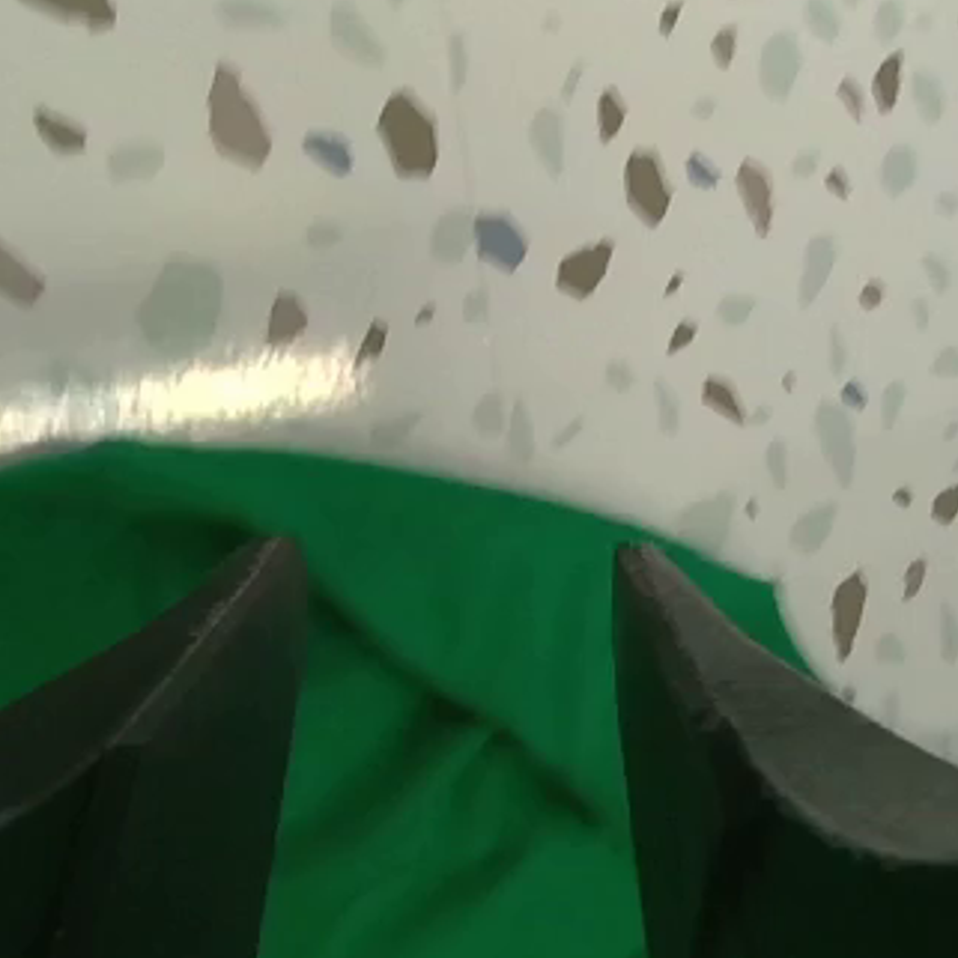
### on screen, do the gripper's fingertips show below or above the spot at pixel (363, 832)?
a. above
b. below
a

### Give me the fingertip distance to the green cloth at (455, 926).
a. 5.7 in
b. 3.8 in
a

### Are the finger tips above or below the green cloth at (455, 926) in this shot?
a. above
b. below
a

